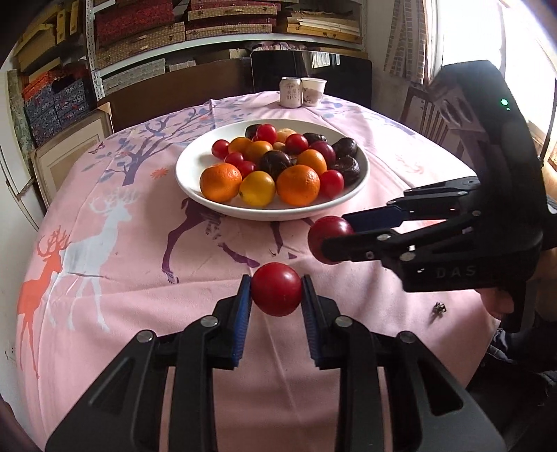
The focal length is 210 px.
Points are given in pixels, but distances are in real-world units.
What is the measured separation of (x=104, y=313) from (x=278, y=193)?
213 millimetres

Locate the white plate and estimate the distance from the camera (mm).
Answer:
[186,181], 234 mm

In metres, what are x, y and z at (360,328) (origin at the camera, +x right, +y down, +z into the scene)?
(0.033, 0.038, 0.072)

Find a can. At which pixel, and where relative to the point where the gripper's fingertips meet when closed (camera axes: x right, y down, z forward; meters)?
(290, 91), offset (0.041, -0.416, 0.376)

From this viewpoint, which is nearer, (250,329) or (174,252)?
(250,329)

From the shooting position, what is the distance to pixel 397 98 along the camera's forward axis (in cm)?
120.3

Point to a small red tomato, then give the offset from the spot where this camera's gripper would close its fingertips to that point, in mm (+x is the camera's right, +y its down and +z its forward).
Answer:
(277,296), offset (1, 0, -24)

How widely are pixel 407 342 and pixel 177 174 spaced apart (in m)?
0.258

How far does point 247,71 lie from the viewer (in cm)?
102.0

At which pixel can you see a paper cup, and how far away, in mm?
[313, 90], 511 mm

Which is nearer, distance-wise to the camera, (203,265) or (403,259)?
(403,259)

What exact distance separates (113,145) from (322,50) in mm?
1407

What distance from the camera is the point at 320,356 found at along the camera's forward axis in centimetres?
6.6

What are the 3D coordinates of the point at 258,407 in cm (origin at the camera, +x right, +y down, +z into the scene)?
(-1.1, 11.6, 10.2)

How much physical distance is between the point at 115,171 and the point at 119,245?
0.224 metres

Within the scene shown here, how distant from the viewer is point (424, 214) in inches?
5.51

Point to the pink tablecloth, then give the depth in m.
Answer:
(139, 296), 0.161 m

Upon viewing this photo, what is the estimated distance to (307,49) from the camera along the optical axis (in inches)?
45.03

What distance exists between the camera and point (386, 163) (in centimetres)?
31.7

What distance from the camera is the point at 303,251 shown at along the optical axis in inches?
7.80

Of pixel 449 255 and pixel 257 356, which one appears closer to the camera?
pixel 449 255

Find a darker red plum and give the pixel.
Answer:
(326, 228)

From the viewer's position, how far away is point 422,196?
0.464ft
